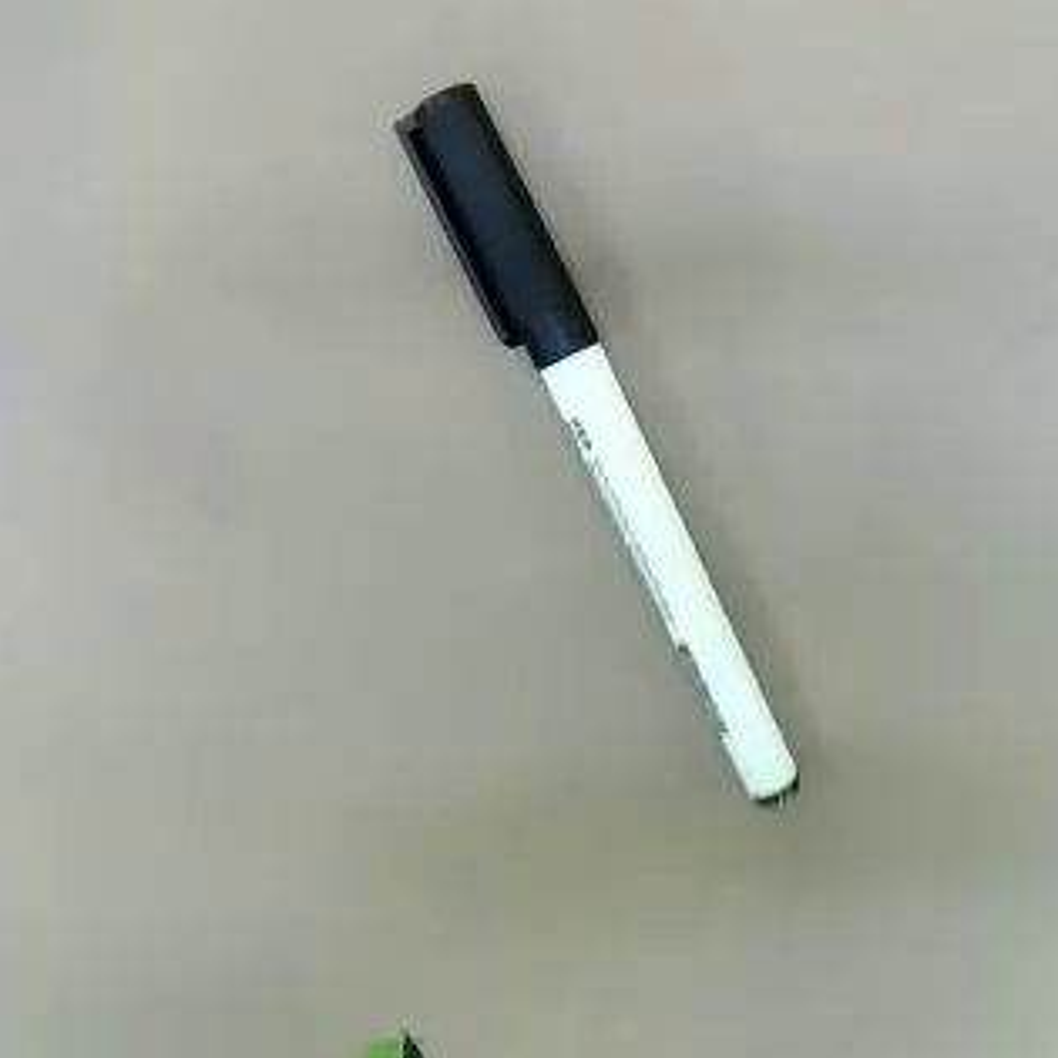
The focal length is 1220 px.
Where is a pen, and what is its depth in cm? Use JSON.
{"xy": [471, 183], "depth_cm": 18.9}
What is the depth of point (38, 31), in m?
0.19
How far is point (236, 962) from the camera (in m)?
0.24
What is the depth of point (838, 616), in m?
0.22
